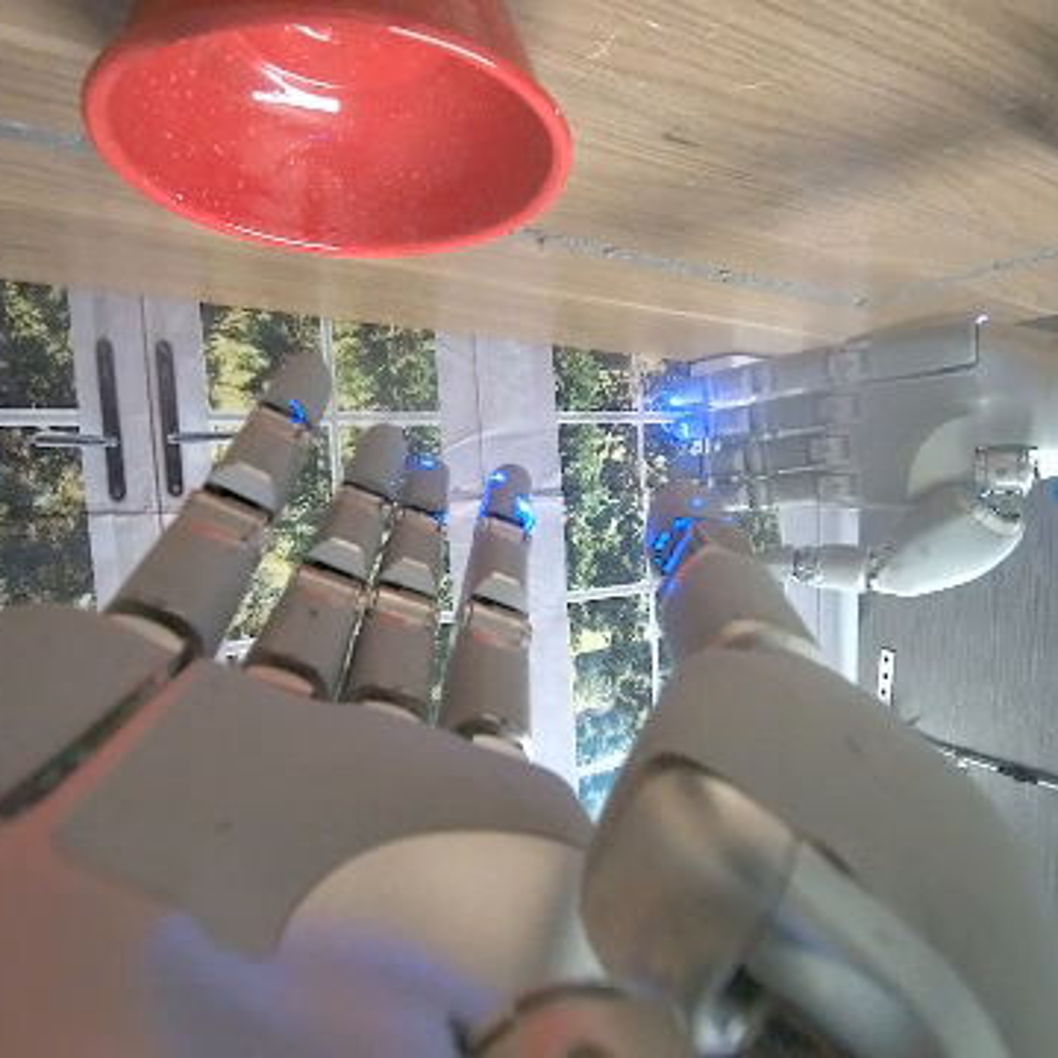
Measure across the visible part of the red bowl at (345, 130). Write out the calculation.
Actual size ~ 14.6 cm
Edges: (89, 127), (565, 127)
Apparent size = 565 - 89 = 476 px
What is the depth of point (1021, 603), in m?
1.730
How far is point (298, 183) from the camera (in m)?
0.287
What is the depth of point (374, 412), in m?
0.665
